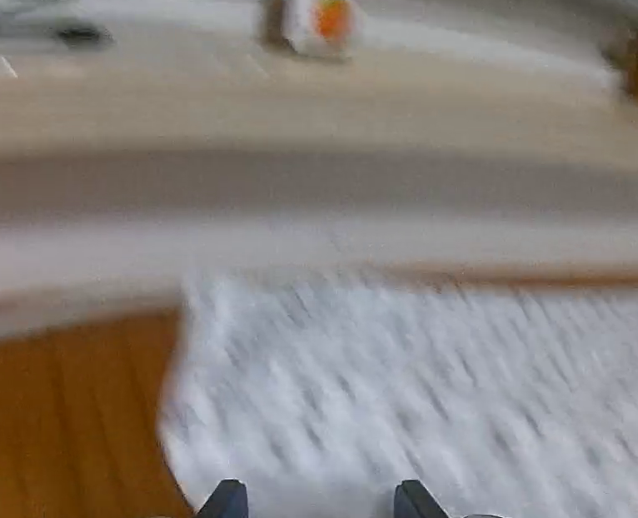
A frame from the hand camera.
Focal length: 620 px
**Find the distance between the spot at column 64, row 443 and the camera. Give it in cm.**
The camera is 19.9 centimetres from the spot at column 64, row 443.

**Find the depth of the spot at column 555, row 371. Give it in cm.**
I'd estimate 27.7 centimetres.

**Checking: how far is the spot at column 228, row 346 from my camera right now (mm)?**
The camera is 239 millimetres from the spot at column 228, row 346.

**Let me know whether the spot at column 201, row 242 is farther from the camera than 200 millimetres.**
yes

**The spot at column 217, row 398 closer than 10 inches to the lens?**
yes

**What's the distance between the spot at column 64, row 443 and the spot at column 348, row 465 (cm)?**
They're about 10.0 centimetres apart.

